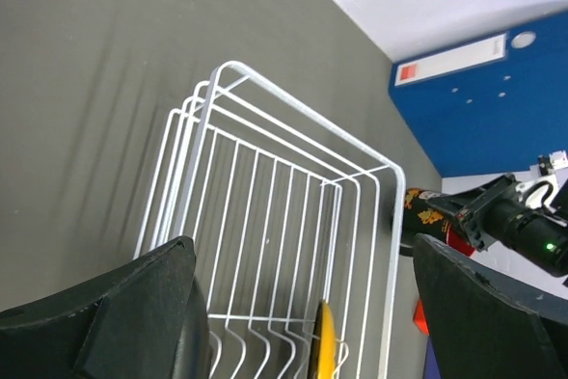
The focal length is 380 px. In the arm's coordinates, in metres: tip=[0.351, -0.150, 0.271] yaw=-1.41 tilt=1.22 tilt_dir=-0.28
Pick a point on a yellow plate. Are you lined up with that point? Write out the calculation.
Yellow plate: pixel (321, 365)
Where the gripper would land if it went straight down: (80, 246)
Error right in the image ≈ 0.184 m
Error up in the image ≈ -0.113 m
Image right, in the arm's axes = (cos(yaw), sin(yaw)) = (cos(-1.41), sin(-1.41)) = (0.160, -0.987)
Image up, in the arm's axes = (-sin(yaw), cos(yaw)) = (0.987, 0.160)
Move = error right × image right + error up × image up = 0.184 × (0.160, -0.987) + (-0.113) × (0.987, 0.160) = (-0.082, -0.200) m
Goal = tip + move = (0.351, -0.150) + (-0.082, -0.200) = (0.269, -0.350) m
Distance to move = √((-0.082)² + (-0.200)²) = 0.216 m
Lined up (within 0.02 m)? 0.216 ≥ 0.02, so no
